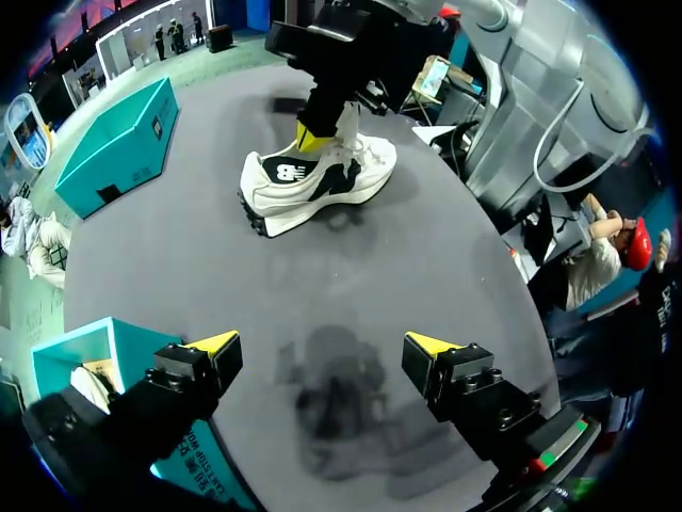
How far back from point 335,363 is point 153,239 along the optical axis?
0.045 m
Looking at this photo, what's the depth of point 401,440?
0.220 m
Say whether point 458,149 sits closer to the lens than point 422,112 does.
yes
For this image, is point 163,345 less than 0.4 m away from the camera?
yes
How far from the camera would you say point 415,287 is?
0.320 m
